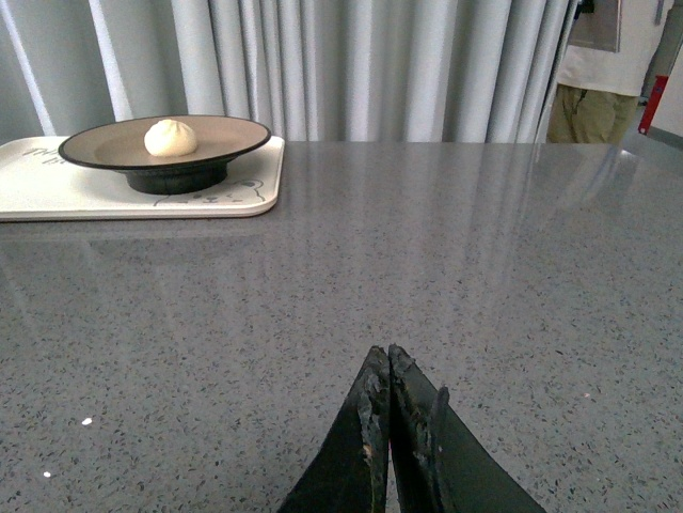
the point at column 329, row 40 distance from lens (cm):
61.6
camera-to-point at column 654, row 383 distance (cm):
23.9
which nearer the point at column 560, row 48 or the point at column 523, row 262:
point at column 523, row 262
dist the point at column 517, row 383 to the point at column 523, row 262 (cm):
14.8
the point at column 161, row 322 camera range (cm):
27.9
